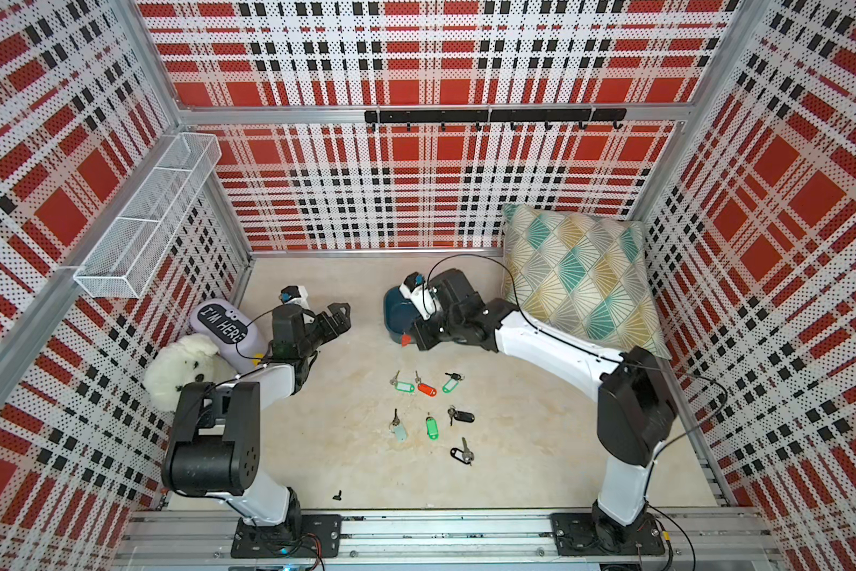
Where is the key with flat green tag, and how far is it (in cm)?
(407, 387), 94.8 cm
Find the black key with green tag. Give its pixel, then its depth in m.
(450, 384), 0.954 m
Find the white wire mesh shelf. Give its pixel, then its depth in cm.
(125, 260), 70.1 cm
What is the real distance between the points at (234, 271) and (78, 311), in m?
0.590
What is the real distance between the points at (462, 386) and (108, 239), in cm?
77.1
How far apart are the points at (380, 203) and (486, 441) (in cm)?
70.7
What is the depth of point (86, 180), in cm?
67.5
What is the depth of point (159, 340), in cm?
86.9
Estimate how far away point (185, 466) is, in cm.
45.4
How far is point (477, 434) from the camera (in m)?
0.877
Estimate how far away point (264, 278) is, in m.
1.191
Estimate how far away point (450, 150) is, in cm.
102.2
